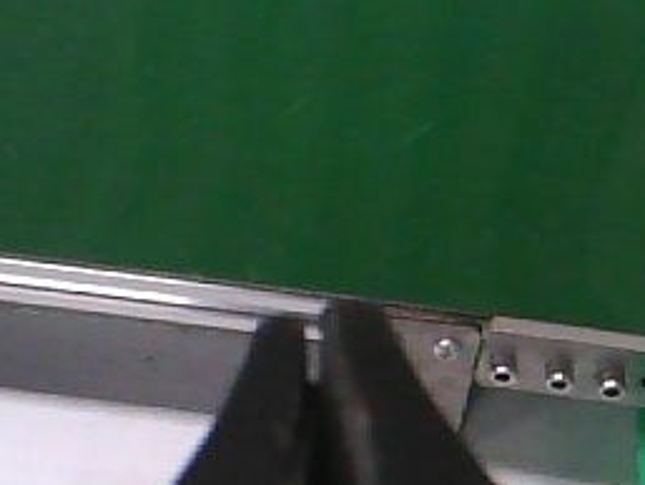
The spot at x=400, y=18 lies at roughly 0.393 metres from the camera.
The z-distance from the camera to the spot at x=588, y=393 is 0.337 metres.
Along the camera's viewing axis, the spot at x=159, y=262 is 0.334 metres out.
